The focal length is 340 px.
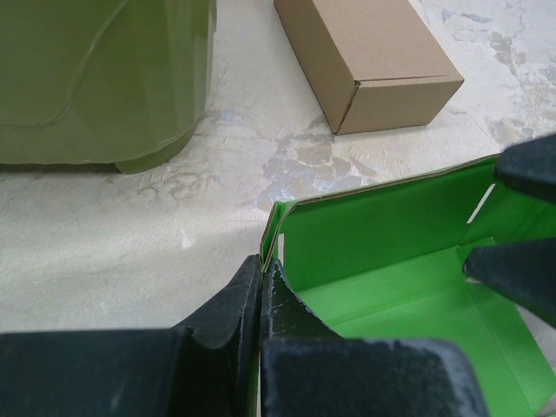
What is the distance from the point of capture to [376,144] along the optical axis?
275mm

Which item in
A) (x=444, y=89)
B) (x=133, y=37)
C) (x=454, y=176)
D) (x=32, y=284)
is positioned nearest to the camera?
(x=133, y=37)

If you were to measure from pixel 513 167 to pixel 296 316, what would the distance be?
7.2cm

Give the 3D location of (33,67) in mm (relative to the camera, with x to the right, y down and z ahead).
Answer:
(-98, -56, 131)

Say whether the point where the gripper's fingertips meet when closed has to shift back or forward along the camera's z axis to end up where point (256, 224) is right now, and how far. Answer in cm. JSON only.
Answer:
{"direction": "forward", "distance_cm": 7.5}

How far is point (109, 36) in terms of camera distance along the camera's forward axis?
127 millimetres

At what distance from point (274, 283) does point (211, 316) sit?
3.1cm

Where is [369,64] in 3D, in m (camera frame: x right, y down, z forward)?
(0.061, -0.103, 0.237)

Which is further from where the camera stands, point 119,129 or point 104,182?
point 104,182

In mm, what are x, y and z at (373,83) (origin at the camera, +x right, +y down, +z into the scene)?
(62, -87, 230)

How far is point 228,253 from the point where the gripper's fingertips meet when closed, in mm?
67

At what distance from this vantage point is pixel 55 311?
178 millimetres

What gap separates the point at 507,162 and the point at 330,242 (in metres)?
0.093

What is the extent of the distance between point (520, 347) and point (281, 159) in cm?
19.8

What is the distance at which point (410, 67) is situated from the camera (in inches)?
9.64

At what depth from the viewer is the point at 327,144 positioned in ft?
0.870

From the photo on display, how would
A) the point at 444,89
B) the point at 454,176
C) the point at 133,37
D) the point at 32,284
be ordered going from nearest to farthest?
the point at 133,37, the point at 454,176, the point at 32,284, the point at 444,89

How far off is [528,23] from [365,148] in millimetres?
333

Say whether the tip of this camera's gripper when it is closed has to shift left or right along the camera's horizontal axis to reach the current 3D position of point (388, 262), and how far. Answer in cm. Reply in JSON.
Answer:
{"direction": "right", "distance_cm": 7.4}

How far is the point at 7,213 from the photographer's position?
19.8 centimetres

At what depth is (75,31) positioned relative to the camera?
12.2 cm

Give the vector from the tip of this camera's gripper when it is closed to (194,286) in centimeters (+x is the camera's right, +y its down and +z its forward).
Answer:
(-4.4, 1.9, 4.9)

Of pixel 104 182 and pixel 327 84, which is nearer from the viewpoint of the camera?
pixel 104 182

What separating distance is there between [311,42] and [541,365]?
0.915 ft

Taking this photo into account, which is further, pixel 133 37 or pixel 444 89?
pixel 444 89

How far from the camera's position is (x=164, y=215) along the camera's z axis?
0.705ft

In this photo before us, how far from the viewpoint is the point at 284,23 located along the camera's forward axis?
323 mm
